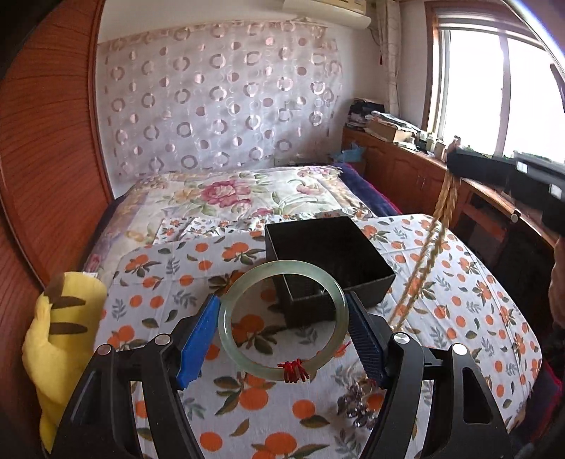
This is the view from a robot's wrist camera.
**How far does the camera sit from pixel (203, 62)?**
131.2 cm

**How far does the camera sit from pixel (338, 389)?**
17.3 cm

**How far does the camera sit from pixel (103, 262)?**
54.2 cm

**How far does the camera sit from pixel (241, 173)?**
129.6 cm

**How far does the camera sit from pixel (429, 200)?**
125.6 cm

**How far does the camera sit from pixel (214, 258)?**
31.6 cm

